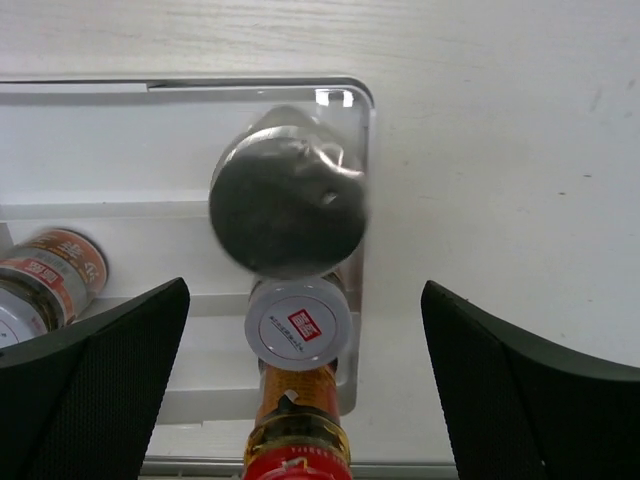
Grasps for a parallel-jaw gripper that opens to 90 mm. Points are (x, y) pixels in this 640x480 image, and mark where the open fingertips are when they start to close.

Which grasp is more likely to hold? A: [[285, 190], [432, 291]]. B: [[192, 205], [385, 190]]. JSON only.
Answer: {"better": "B", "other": "finger_hits_object"}

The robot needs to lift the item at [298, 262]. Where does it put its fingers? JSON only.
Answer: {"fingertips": [[192, 184], [382, 194]]}

